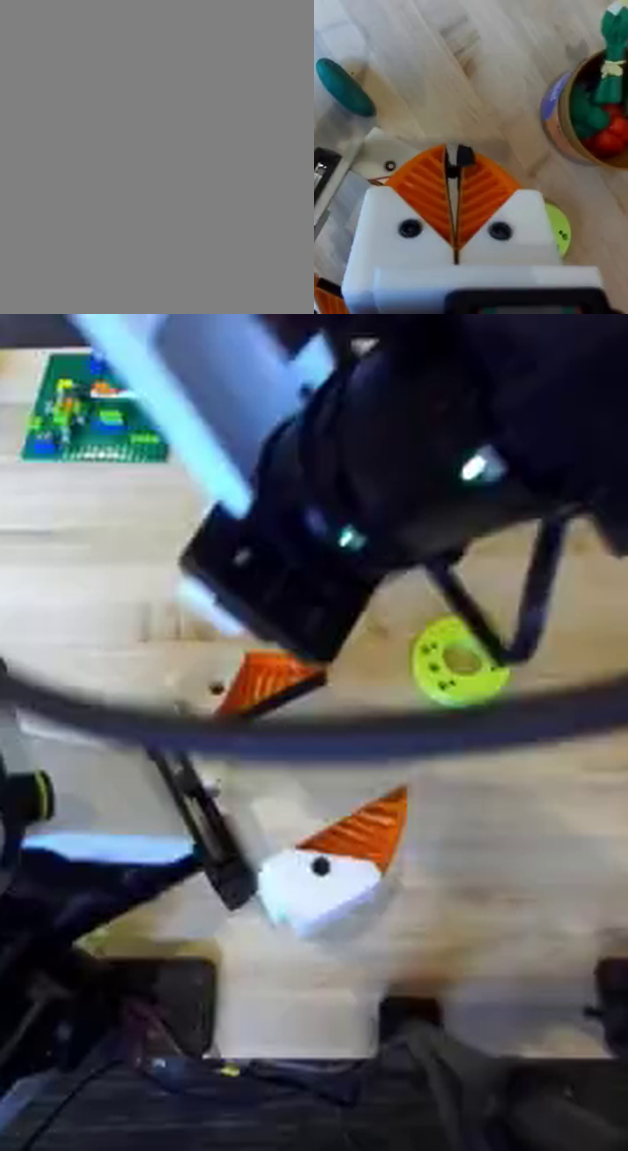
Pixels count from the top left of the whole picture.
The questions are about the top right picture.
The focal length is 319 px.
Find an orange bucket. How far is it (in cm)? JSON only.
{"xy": [619, 108], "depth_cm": 40.5}
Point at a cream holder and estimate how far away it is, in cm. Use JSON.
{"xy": [379, 161], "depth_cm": 25.3}
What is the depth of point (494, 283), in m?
0.11
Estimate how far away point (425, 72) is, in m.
0.44
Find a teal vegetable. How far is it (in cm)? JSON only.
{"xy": [344, 84], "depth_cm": 40.0}
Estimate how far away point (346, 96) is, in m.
0.40
